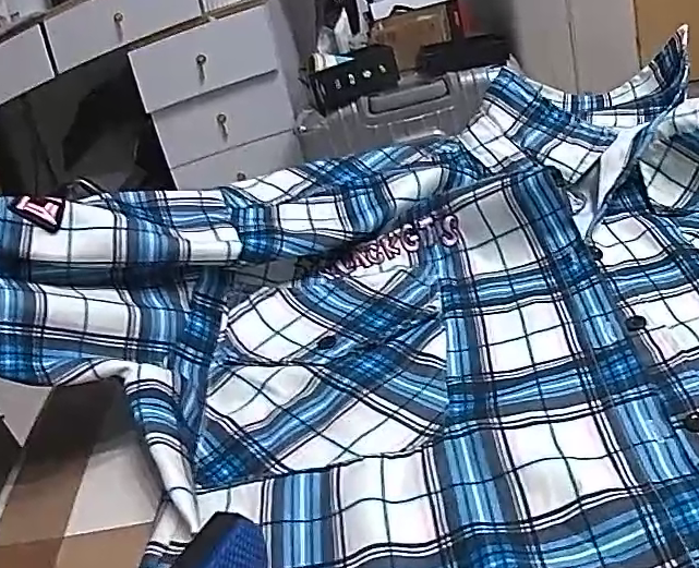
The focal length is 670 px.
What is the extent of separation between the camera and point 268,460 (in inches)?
12.37

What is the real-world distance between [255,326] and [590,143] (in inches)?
10.44

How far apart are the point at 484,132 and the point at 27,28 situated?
4.156 feet

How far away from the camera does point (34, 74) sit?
4.501 ft

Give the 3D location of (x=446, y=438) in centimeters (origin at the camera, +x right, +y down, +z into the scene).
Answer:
(4.2, 6.9, 29.2)

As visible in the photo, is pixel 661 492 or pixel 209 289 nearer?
pixel 661 492

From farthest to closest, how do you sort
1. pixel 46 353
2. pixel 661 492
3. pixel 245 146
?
pixel 245 146, pixel 46 353, pixel 661 492

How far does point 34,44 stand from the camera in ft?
4.394

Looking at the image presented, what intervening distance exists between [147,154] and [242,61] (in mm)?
383

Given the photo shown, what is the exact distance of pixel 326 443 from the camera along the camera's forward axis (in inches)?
12.30

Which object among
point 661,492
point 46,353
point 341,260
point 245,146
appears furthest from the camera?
point 245,146

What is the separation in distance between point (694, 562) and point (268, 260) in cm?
30.1

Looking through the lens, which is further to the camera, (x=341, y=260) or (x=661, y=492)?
(x=341, y=260)

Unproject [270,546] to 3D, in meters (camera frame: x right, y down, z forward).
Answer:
(-0.038, 0.108, 0.269)

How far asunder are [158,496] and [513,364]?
0.193 meters

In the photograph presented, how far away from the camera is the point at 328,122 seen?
1.270m

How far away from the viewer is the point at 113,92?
168.8cm

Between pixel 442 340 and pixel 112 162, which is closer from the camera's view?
pixel 442 340

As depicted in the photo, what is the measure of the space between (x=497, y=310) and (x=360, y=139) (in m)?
0.964

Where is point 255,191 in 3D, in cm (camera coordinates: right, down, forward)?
(-6.9, -6.6, 48.0)

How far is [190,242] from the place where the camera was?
39.1cm

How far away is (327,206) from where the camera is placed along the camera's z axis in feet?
1.516

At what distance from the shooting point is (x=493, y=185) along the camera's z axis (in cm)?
40.7
